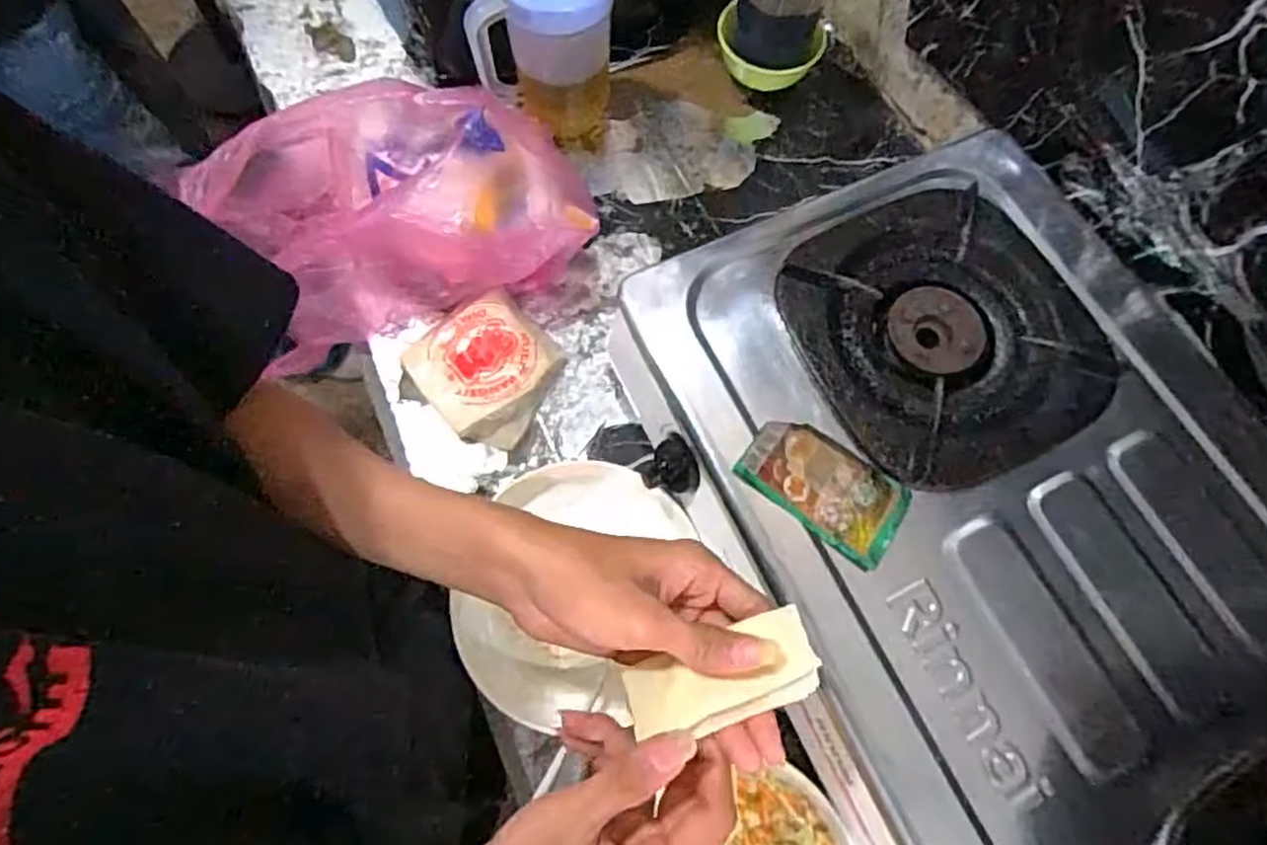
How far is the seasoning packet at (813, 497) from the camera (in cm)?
49.0
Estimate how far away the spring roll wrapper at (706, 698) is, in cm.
34.1
